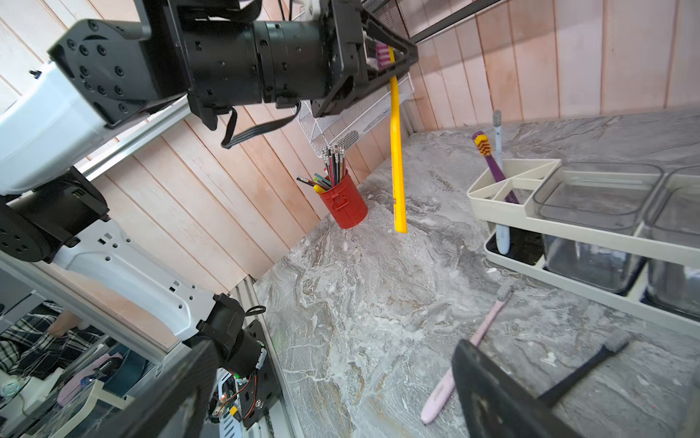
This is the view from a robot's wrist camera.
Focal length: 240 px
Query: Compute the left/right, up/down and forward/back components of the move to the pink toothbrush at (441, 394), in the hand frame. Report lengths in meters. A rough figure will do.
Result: 0.12 right / 0.20 down / 0.10 forward
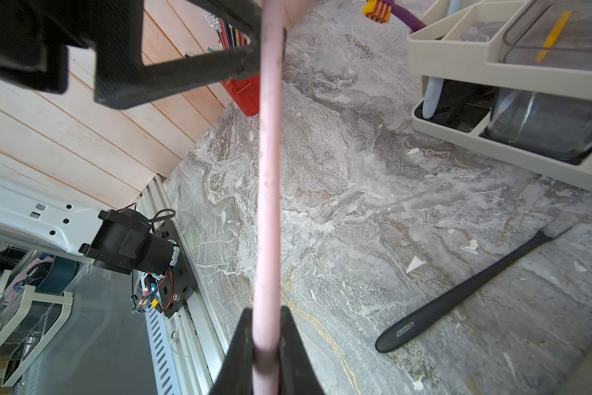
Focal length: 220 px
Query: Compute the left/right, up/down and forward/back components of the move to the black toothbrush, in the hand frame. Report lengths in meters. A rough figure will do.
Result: 0.13 right / 0.10 down / 0.07 forward
